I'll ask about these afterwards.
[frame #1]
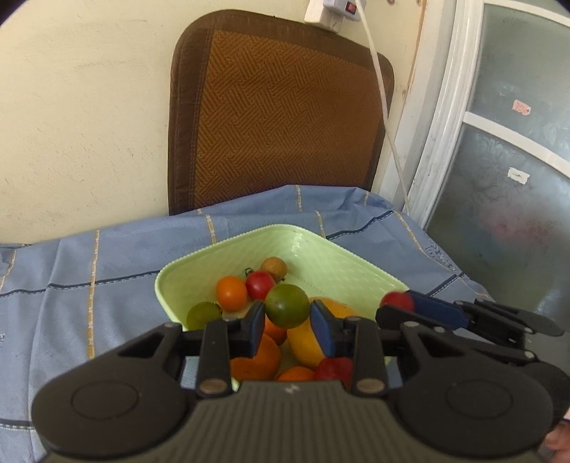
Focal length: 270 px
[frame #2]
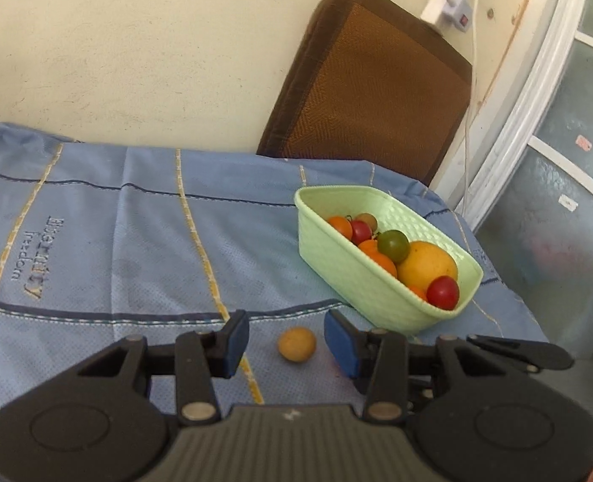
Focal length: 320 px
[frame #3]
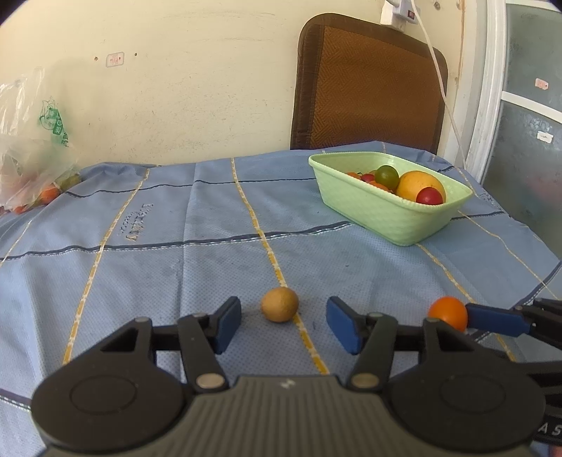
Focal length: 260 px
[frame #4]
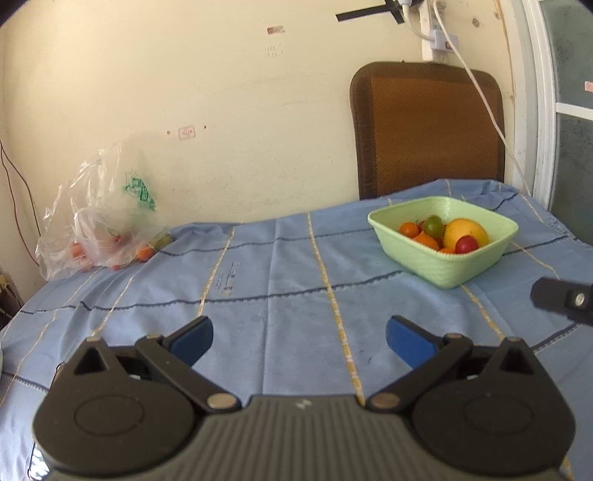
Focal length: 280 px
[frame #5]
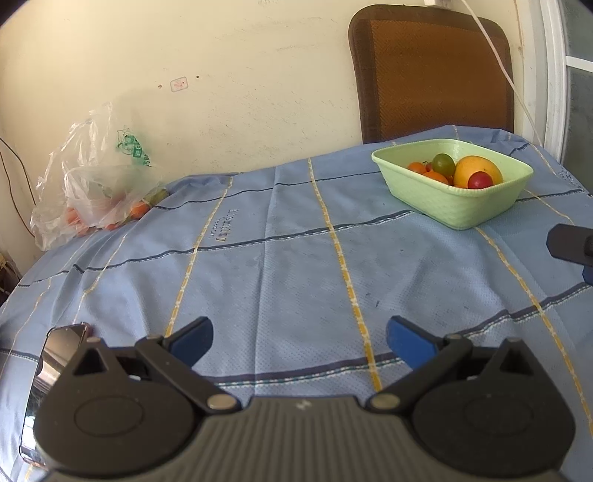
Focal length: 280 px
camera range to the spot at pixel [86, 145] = 378 mm
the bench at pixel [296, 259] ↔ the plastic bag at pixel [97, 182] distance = 396 mm
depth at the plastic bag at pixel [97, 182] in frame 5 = 372 mm
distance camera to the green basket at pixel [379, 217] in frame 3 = 243 mm
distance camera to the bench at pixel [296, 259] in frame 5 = 262 mm
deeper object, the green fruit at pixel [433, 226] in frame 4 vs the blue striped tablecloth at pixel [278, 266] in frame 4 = the blue striped tablecloth
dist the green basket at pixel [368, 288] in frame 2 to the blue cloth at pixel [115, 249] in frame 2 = 191 mm
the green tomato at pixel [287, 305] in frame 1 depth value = 146 mm
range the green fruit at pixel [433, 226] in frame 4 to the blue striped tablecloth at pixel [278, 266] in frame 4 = 215 mm
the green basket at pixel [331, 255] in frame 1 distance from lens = 271 mm
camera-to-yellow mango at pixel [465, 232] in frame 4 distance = 281 mm
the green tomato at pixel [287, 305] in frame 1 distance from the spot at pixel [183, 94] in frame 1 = 263 mm
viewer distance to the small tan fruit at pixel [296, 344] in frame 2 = 180 mm
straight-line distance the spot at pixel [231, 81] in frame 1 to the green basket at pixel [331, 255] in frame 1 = 236 mm
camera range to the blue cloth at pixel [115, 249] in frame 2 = 203 mm
